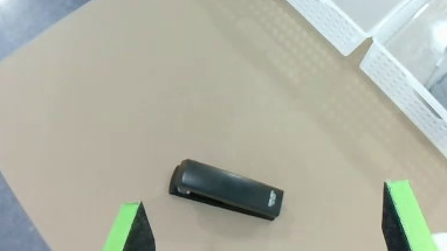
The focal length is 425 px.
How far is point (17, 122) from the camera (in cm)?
45.7
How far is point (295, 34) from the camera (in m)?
0.560
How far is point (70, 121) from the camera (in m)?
0.468
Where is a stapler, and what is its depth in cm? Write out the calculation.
Pixel: (226, 190)
Endpoints: (172, 174), (281, 205)
Apparent size = √((281 − 172)² + (205 − 174)²) = 113 px
Real size ≈ 11.7 cm
Depth = focal length × real size / apparent size = 425 × 11.7 / 113 = 44.0 cm
